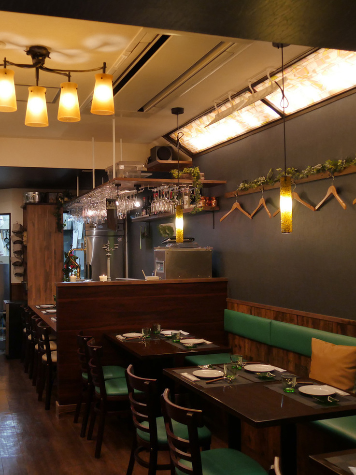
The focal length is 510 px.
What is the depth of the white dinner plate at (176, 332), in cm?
456.9
